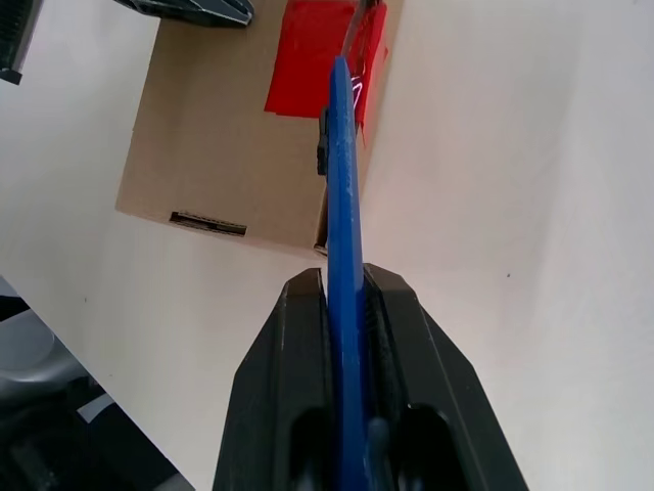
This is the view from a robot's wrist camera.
Query: Estimate, in the real 3D scene, the distance from the cutter at pixel (x=341, y=247) to the tape at pixel (x=312, y=56).
Result: 0.097 m.
Query: Work out whether the tape at pixel (x=312, y=56) or the cutter at pixel (x=341, y=247) is the more distant one.
Result: The tape.
Query: How far is the surface at (x=572, y=458) from me, looking through this camera?
Result: 0.175 m.
Query: Need to know if the surface at (x=596, y=144) is further from the camera than the surface at (x=313, y=343).
Result: Yes.
Query: Work out how far the surface at (x=593, y=94) is from the camera's viewpoint.
Result: 0.186 m.
Query: I'd like to know which is nearer the camera: the surface at (x=588, y=291) or the surface at (x=247, y=175).
Result: The surface at (x=247, y=175).
Query: What's the length of the vector from the surface at (x=593, y=94) to the surface at (x=596, y=144)?
Result: 0.024 m.
